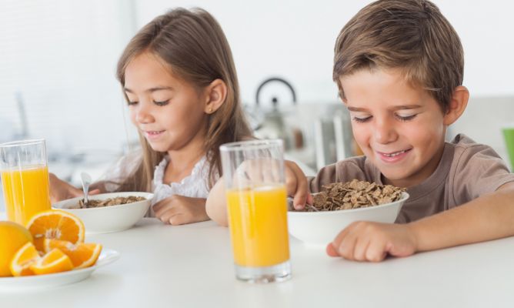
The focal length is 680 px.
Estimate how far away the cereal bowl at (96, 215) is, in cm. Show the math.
Edge pixels: (52, 207), (152, 196)
True span ≈ 21.1 cm
Span in pixels = √((152 − 52)² + (207 − 196)²) = 101 px
Depth = focal length × true span ÷ span in pixels = 680 × 21.1 ÷ 101 = 142.1 cm
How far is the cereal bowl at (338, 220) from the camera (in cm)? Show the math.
Edge pixels: (287, 217), (409, 197)
True span ≈ 19.2 cm
Span in pixels = √((409 − 287)² + (217 − 197)²) = 124 px
Depth = focal length × true span ÷ span in pixels = 680 × 19.2 ÷ 124 = 105.3 cm
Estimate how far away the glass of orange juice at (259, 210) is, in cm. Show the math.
Edge pixels: (253, 139), (266, 282)
True span ≈ 18.5 cm
Span in pixels = √((266 − 253)² + (282 − 139)²) = 144 px
Depth = focal length × true span ÷ span in pixels = 680 × 18.5 ÷ 144 = 87.4 cm
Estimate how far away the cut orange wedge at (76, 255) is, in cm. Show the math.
Edge pixels: (44, 244), (102, 250)
True span ≈ 8.8 cm
Span in pixels = √((102 − 44)² + (250 − 244)²) = 58 px
Depth = focal length × true span ÷ span in pixels = 680 × 8.8 ÷ 58 = 103.2 cm
